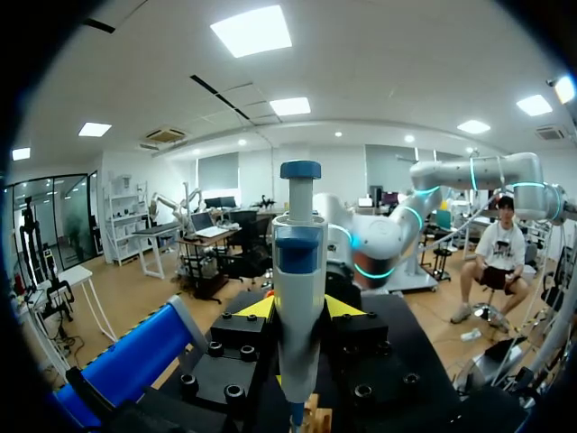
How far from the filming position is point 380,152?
484.2 centimetres

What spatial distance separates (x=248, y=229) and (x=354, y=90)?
235.7cm

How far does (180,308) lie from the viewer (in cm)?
23.2

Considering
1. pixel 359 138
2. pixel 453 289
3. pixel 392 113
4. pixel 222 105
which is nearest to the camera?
pixel 453 289

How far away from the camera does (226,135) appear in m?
3.625

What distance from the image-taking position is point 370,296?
70.2cm

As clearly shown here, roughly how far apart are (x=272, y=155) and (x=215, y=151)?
1638 millimetres

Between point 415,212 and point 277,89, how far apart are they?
101.04 inches

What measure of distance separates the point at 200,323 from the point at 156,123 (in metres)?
3.259

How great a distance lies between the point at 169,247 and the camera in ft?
12.968

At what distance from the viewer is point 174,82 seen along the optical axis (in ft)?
4.666

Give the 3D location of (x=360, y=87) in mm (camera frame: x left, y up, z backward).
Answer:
(-848, 1885, -2003)

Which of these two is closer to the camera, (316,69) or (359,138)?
(316,69)

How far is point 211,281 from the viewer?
7.700 feet

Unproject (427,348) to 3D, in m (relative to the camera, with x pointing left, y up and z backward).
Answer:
(-0.368, -0.349, -0.364)

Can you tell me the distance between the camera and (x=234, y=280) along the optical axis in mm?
2524

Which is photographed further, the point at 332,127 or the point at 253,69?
the point at 332,127

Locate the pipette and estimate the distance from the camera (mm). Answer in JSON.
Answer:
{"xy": [298, 297], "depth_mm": 91}
